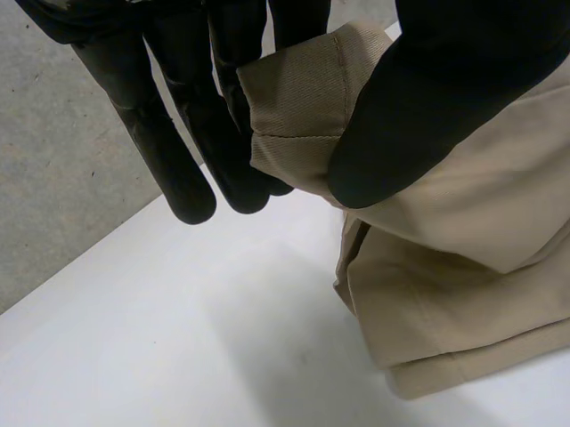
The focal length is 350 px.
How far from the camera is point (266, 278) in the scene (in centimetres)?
31.1

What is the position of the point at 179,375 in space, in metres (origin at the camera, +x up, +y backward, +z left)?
(-0.124, -0.269, 0.082)

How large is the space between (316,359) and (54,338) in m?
0.357

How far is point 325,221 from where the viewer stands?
0.334 m

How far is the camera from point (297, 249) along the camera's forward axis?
323mm

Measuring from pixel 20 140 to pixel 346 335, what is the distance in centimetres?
58.1

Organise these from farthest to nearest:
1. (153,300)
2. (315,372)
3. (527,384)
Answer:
(153,300) > (315,372) > (527,384)

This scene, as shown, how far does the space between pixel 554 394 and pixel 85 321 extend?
440 mm

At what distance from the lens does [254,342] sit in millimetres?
262

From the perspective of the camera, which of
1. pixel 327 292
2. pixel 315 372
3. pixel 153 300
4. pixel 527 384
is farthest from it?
pixel 153 300

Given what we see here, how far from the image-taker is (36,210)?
57.3 cm

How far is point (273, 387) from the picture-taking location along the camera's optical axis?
0.739 ft

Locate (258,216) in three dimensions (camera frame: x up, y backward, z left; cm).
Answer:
(0.0, -40.3, 3.1)

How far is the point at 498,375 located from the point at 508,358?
0.038ft

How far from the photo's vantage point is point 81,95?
1.843ft

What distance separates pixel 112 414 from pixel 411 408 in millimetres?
226

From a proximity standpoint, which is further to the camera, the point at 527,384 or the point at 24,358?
the point at 24,358

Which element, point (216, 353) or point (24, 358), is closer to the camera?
point (216, 353)

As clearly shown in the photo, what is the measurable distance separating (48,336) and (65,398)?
150 millimetres

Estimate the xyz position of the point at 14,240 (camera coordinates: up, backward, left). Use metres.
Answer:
(-0.040, -0.568, 0.445)

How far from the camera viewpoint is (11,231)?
56.3 cm

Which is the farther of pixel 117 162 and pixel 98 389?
pixel 117 162

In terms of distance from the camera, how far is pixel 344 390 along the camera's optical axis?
0.204 meters
